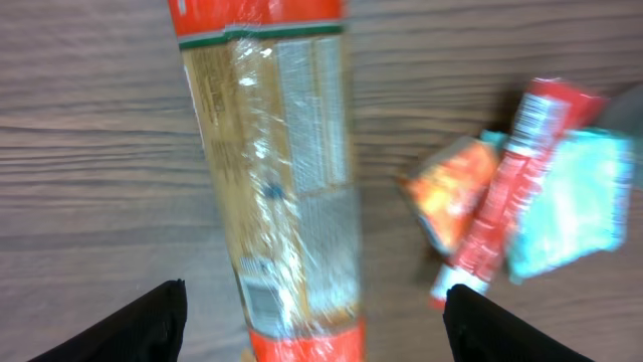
Should the arm shift up or down, in the image from its camera, to be aimed at the red stick packet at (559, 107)?
1) up
2) down
1) up
how far is the red stick packet off the gripper centerline, left or right?
1) 5.2 in to the left
2) 5.2 in to the right
2) 5.2 in to the right
What's the along-axis gap between the gripper tips and the red stick packet?
1) 0.9 in
2) 4.2 in
3) 2.0 in
4) 0.4 in
2) 4.2 in
